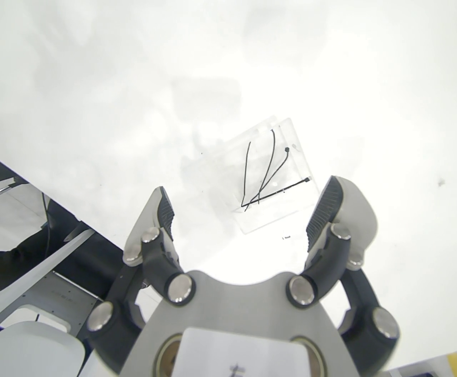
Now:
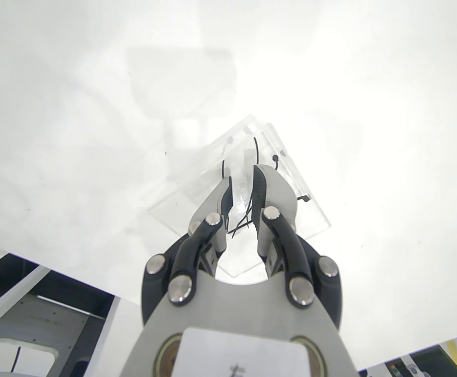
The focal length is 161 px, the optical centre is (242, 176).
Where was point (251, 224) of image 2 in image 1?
[261, 201]
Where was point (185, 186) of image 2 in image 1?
[217, 166]
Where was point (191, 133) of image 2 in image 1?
[228, 125]
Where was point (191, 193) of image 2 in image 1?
[220, 172]
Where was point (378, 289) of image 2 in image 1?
hidden
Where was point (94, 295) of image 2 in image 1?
[104, 279]
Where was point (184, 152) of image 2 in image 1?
[220, 139]
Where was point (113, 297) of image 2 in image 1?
hidden
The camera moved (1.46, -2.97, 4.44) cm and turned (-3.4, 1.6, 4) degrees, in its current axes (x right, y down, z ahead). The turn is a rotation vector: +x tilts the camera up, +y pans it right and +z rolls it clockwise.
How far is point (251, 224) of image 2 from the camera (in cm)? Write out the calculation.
Match in image 1: (261, 201)
Lens distortion: small
Corrected for the turn = (261, 201) rotated by (3.4, -1.6, -4) degrees = (258, 190)
Parallax in y = 190 - 224 = -34 px
Pixels from centre = 190 - 176 = 14 px
Depth = (focal length * move down - pixels from centre * move ahead) / parallax = (161 * (-2.97) - 14 * 4.44) / (-34) = (-478.17 - 62.16) / (-34) = -540.33 / (-34) = 15.9 cm
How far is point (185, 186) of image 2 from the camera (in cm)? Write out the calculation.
Match in image 1: (217, 166)
Lens distortion: small
Corrected for the turn = (217, 166) rotated by (3.4, -1.6, -4) degrees = (211, 158)
Parallax in y = 158 - 186 = -28 px
Pixels from centre = 158 - 176 = -18 px
Depth = (focal length * move down - pixels from centre * move ahead) / parallax = (161 * (-2.97) - (-18) * 4.44) / (-28) = (-478.17 - (-79.92)) / (-28) = -398.25 / (-28) = 14.2 cm
